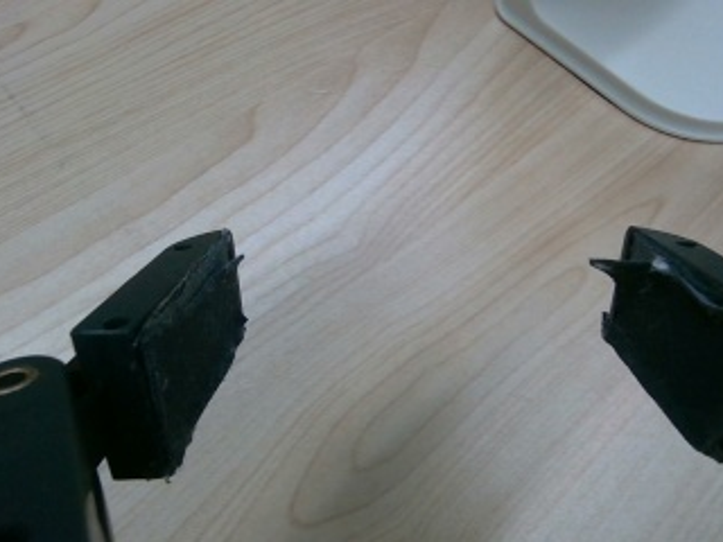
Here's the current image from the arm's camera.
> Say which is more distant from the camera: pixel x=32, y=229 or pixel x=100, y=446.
pixel x=32, y=229
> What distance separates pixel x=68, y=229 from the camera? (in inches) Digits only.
6.9
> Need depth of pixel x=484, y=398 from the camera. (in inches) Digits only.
5.9
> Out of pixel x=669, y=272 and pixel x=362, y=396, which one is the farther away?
pixel x=362, y=396
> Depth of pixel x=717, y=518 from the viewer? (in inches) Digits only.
5.4
